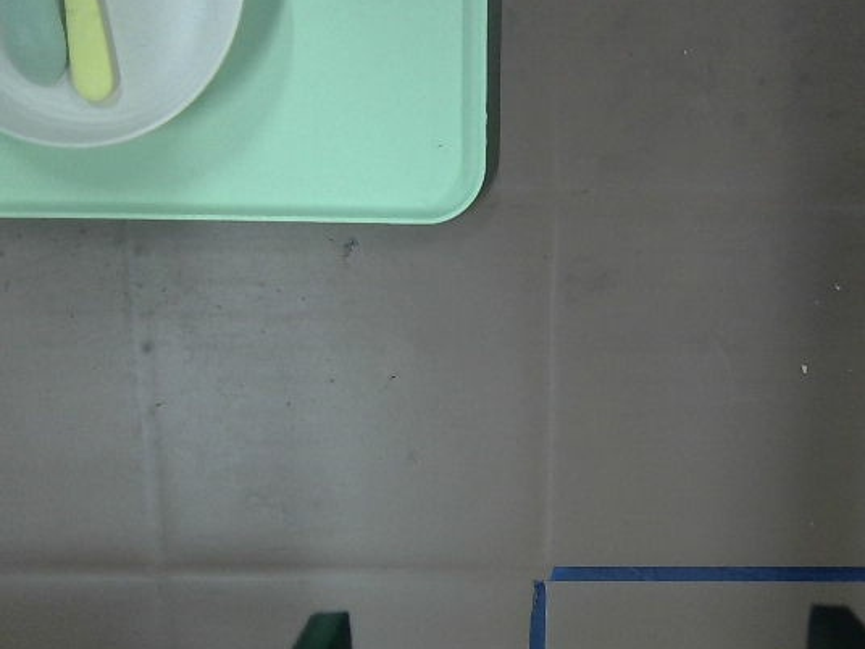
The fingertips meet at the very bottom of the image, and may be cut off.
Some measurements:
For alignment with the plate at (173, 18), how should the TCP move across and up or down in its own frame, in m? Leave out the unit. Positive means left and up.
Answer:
[+0.207, +0.217]
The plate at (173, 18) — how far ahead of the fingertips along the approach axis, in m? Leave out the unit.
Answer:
0.284
